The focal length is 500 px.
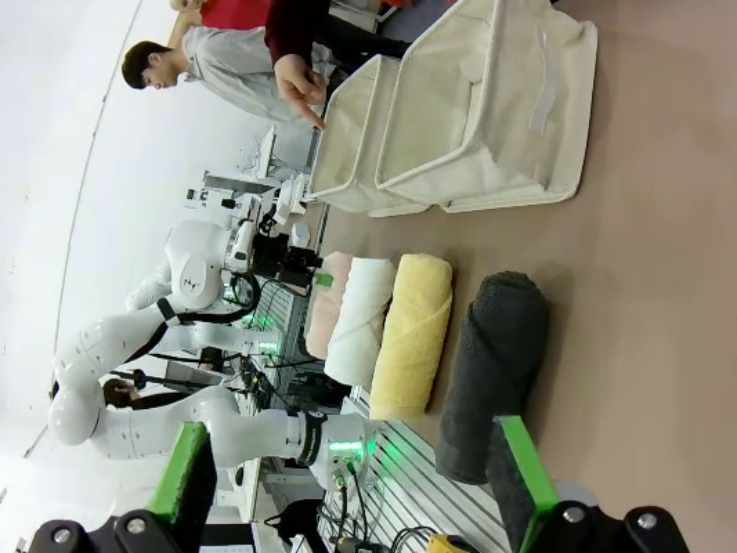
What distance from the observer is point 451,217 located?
0.712m

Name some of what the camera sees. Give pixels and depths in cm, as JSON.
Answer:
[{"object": "dark grey towel", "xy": [492, 373], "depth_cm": 45.7}]

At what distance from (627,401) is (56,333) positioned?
16.572 ft

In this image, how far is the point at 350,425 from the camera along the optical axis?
1.143 metres

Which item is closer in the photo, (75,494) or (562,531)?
(562,531)

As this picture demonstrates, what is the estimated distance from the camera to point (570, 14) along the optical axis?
527 mm

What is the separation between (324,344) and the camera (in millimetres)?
1130

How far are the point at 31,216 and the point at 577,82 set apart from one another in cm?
496.4

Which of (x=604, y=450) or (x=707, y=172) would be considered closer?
(x=707, y=172)

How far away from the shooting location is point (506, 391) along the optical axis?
0.457 metres

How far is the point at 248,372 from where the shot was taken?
251.1 centimetres

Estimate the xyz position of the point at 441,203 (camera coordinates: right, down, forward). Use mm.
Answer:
(101, -100, 682)

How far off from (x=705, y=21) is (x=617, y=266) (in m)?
0.249

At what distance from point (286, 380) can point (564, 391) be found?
1853 mm

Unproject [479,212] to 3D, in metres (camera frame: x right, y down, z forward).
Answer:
(0.146, -0.085, 0.648)

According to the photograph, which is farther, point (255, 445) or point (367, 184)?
point (255, 445)

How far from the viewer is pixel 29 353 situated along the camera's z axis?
13.426 feet

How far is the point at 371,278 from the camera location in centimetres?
79.9
